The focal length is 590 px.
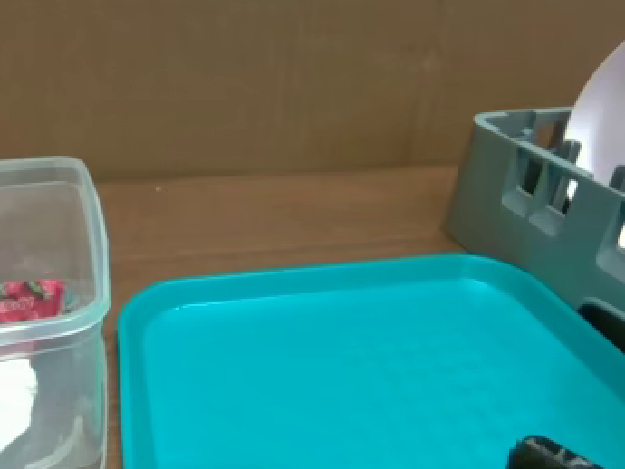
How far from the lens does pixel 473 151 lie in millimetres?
520

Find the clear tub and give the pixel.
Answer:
[84, 216]

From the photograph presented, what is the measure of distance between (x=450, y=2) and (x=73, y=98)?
1.248 ft

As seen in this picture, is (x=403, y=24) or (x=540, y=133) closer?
(x=540, y=133)

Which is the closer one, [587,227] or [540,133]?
[587,227]

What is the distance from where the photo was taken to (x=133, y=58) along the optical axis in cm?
54.2

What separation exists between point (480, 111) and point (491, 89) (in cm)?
2.4

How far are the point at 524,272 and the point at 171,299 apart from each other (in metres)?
0.260

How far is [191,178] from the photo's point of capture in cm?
60.7

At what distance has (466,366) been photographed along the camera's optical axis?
381 mm

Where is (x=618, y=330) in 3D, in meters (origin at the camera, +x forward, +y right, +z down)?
(0.393, 0.188, 0.060)

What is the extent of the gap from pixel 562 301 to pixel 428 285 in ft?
0.294

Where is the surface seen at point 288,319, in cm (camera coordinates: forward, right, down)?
(40.3, -1.7, 5.8)

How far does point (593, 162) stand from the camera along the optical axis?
517 mm

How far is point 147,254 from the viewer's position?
46.8 centimetres

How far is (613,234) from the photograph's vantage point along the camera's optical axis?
40.4 cm

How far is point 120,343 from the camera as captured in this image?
1.142ft

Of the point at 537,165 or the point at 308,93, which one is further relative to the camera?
the point at 308,93
